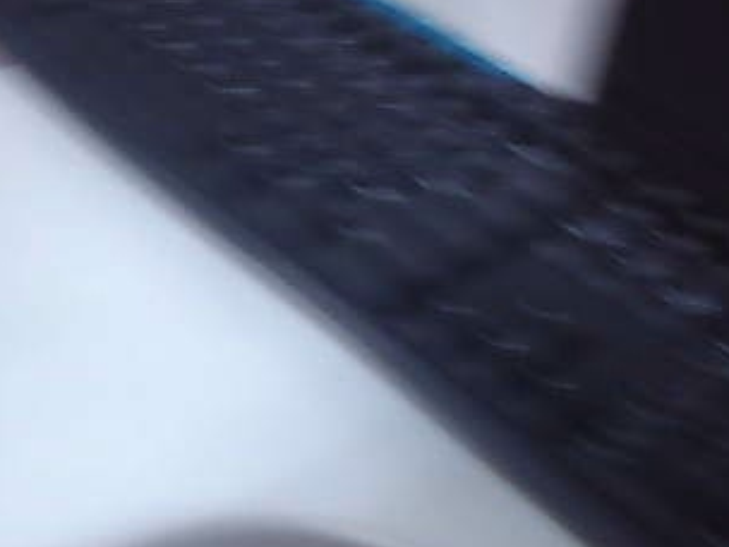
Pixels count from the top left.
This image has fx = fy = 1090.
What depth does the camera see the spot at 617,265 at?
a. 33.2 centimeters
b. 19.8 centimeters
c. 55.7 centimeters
a. 33.2 centimeters
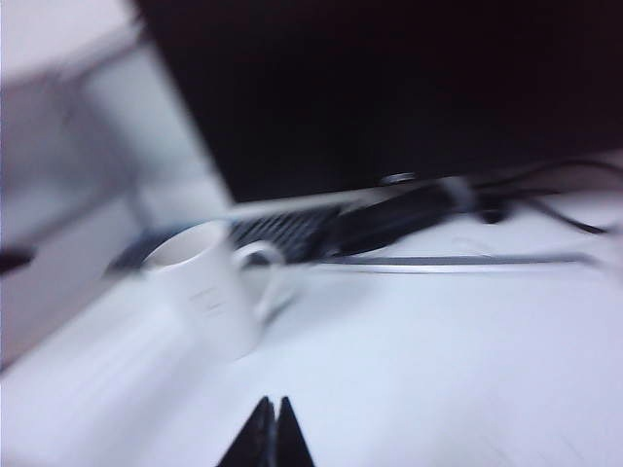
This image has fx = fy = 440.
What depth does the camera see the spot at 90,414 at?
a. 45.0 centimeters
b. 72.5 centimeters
a. 45.0 centimeters
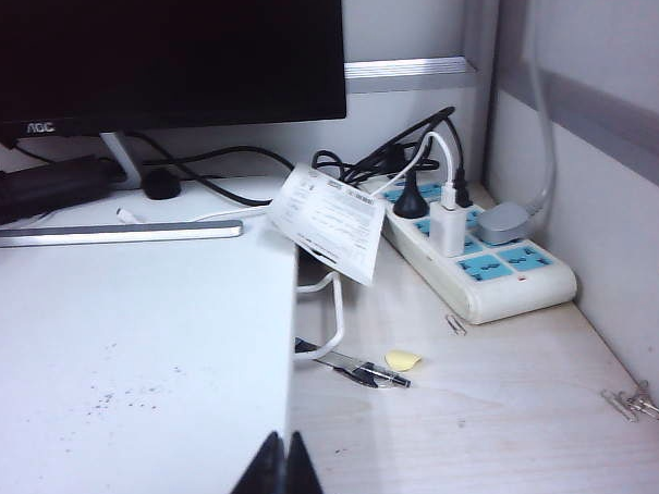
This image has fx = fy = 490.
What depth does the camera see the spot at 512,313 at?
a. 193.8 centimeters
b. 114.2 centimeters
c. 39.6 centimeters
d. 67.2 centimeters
c. 39.6 centimeters
